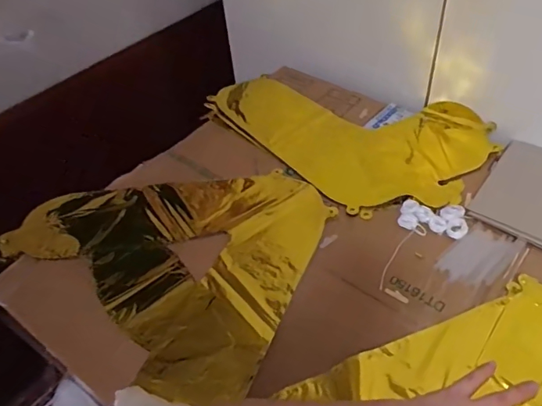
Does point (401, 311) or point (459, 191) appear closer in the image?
point (401, 311)

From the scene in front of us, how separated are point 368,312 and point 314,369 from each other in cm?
8.7

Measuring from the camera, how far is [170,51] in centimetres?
105.0

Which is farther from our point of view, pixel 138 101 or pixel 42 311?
pixel 138 101

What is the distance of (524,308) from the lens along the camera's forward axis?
0.508 m

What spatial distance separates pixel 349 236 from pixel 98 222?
32.1 cm

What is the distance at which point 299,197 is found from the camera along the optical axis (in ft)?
2.084

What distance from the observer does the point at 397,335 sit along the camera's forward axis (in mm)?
501

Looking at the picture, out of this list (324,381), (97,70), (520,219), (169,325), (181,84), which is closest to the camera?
(324,381)

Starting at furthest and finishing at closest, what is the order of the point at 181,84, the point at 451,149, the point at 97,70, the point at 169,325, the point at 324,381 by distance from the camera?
the point at 181,84
the point at 97,70
the point at 451,149
the point at 169,325
the point at 324,381

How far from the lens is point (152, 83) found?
105.0 centimetres

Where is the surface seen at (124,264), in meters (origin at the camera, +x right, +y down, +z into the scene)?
(-0.175, 0.073, 0.594)

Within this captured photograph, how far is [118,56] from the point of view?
3.276ft

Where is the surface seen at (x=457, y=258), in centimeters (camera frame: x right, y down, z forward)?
(21.3, 6.4, 55.6)

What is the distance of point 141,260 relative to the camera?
59.3cm

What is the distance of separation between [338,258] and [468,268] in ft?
0.483

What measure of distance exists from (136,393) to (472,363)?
315mm

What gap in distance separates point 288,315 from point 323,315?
3.7cm

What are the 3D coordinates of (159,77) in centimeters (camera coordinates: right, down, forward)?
(-23.8, -26.7, 105.5)

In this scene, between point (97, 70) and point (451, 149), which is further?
point (97, 70)

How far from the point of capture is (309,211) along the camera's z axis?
24.38 inches

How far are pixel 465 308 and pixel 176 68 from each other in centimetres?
80.0

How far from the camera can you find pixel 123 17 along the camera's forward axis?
125.5 centimetres
